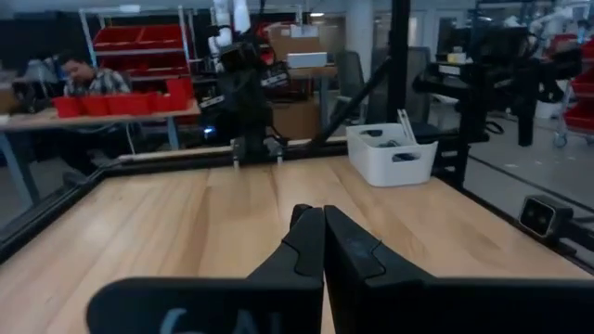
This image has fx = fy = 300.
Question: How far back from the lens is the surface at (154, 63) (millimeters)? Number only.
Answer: 3531

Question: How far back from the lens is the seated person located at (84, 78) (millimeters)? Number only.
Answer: 2918

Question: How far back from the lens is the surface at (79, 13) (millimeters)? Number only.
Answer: 3755

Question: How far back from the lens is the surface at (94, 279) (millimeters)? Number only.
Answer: 374

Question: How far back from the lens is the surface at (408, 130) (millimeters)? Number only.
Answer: 747

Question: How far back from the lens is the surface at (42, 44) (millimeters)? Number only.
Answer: 3790

